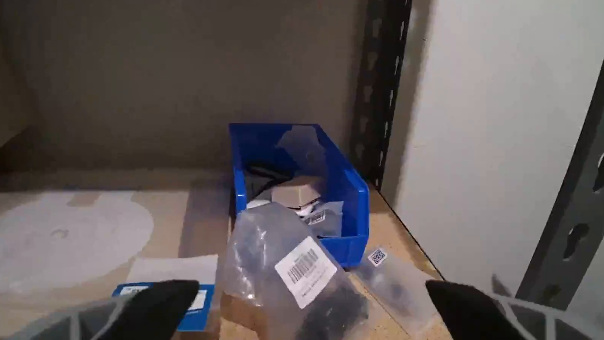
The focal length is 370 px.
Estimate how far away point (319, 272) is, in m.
0.234
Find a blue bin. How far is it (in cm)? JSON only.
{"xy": [348, 236], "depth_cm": 31.4}
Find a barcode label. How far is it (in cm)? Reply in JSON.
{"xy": [305, 303], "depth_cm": 21.3}
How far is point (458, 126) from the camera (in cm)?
51.0
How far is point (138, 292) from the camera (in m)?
0.091
